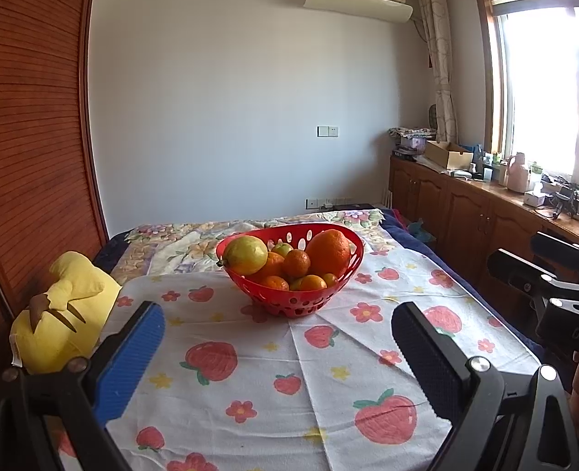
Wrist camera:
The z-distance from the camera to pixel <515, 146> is 146.9cm.
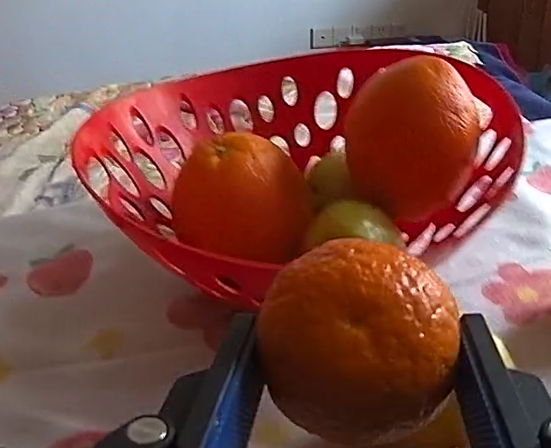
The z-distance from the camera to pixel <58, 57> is 188.6cm.
